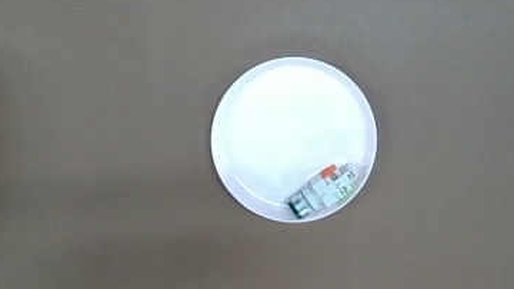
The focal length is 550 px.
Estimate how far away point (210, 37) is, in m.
0.629
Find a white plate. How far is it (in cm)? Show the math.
Location: (294, 118)
Edge pixels: (294, 57), (294, 222)
Apparent size = 222 - 57 = 165 px
Real size: about 18.4 cm
Distance from the camera = focal length * real size / apparent size = 550 * 18.4 / 165 = 61.3 cm
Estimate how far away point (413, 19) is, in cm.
62.2
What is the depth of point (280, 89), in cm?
62.6
